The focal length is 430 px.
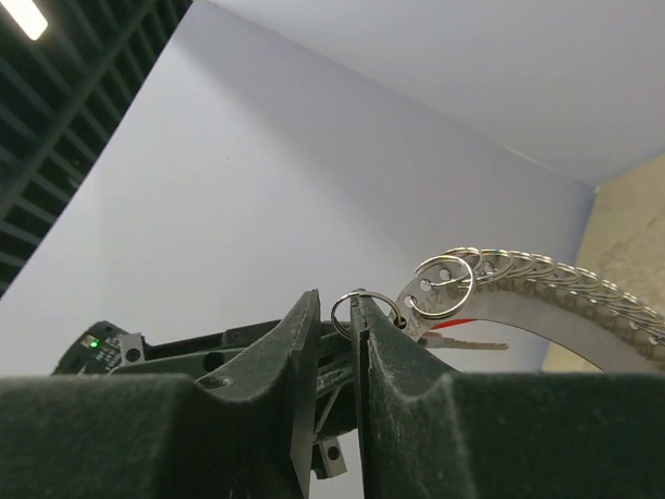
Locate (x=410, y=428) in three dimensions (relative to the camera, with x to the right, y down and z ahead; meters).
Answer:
(0.009, 0.020, 0.047)

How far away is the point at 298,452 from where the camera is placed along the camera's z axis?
84 mm

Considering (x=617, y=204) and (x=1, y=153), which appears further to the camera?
(x=1, y=153)

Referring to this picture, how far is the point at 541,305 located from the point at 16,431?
0.581ft

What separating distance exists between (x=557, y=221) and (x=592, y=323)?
0.79 m

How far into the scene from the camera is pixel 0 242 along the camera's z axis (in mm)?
2156

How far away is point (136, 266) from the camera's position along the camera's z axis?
2.513 ft

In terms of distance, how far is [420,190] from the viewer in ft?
2.78

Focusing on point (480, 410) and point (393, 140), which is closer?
point (480, 410)

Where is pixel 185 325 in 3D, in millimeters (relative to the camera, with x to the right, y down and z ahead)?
(-259, 133, 752)

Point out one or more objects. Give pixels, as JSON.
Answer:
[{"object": "keys", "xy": [466, 340]}, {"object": "small split ring", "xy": [378, 295]}, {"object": "keyring", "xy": [545, 274]}]

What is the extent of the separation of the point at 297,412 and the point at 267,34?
922 millimetres

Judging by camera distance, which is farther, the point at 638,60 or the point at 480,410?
the point at 638,60

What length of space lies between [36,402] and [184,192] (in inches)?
32.27

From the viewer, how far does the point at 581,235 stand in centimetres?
86.3

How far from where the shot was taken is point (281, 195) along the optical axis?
0.82 metres

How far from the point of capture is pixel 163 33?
2.60 m

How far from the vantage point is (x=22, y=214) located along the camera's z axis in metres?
2.20
